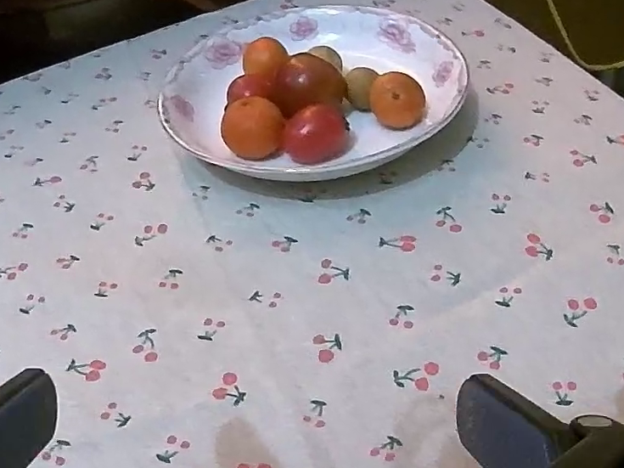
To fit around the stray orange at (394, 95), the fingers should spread 3.1 cm.
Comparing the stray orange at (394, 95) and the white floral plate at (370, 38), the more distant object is the white floral plate.
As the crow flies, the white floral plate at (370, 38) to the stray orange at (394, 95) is 9.3 cm.
